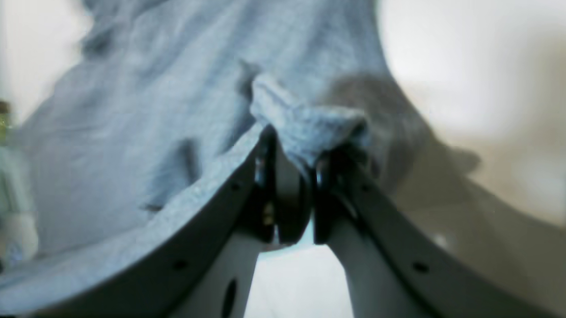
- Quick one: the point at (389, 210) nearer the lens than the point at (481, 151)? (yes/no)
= yes
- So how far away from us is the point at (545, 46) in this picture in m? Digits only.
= 0.13
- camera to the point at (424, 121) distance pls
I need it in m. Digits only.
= 0.16
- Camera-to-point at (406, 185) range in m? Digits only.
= 0.17
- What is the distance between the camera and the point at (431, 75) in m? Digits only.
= 0.16
